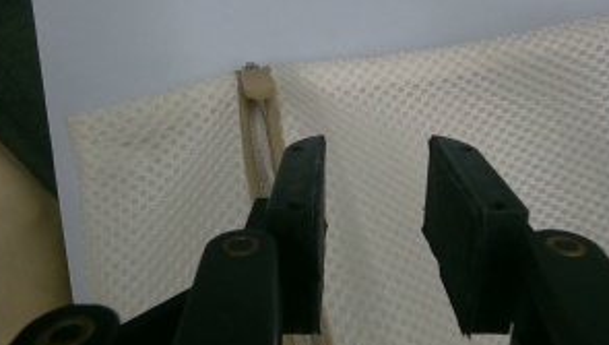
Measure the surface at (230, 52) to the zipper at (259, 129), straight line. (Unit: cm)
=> That's roughly 3 centimetres.
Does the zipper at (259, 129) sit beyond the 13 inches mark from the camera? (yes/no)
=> No.
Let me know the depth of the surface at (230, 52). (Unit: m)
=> The depth is 0.18 metres.
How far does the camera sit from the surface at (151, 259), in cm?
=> Depth: 17 centimetres.
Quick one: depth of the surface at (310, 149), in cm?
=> That's 10 centimetres.
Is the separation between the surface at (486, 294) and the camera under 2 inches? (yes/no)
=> No.
